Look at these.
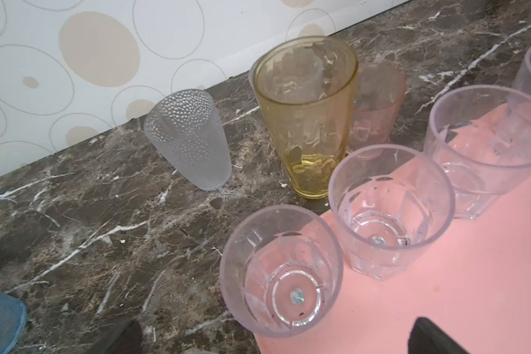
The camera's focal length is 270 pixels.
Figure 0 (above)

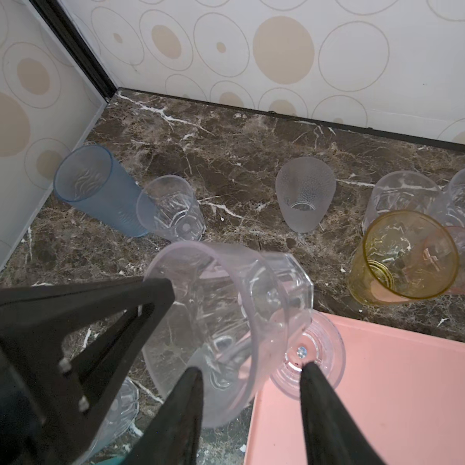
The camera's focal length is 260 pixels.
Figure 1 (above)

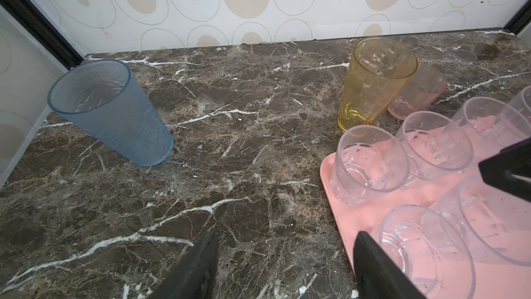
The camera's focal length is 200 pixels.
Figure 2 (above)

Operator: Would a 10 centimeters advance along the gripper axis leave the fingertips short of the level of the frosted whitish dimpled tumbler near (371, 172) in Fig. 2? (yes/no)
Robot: yes
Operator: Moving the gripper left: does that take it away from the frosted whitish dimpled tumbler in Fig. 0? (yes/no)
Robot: no
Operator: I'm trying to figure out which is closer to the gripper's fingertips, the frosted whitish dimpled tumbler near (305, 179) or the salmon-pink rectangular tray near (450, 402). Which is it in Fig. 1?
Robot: the frosted whitish dimpled tumbler
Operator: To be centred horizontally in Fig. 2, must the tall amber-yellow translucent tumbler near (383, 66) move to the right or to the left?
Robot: left
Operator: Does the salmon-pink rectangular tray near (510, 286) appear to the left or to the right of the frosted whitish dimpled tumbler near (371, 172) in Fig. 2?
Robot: right
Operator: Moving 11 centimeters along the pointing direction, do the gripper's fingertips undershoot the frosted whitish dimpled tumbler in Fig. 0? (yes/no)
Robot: yes
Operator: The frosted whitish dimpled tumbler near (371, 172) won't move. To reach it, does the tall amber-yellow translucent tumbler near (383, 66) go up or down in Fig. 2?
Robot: down
